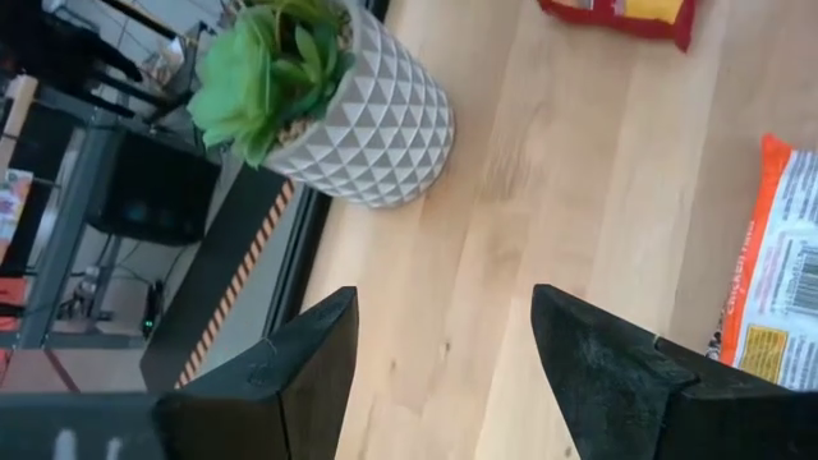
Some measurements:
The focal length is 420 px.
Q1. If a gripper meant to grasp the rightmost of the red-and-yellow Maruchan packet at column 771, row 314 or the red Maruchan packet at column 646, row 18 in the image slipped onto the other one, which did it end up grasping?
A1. the red Maruchan packet

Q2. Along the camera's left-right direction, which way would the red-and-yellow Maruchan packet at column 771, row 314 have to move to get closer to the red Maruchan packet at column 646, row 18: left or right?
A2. left

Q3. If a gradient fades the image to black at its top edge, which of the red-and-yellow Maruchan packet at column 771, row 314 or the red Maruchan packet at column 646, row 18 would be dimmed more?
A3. the red Maruchan packet

